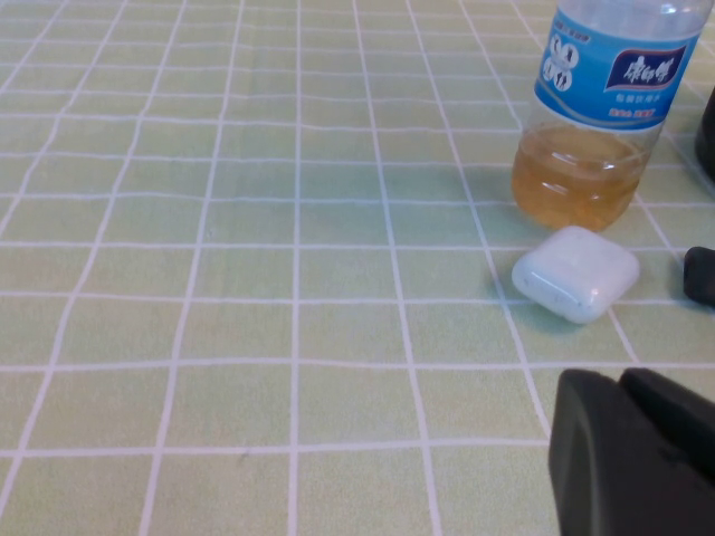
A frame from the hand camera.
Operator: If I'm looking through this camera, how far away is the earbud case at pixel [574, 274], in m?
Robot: Its depth is about 0.292 m.
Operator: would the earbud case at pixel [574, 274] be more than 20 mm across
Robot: Yes.
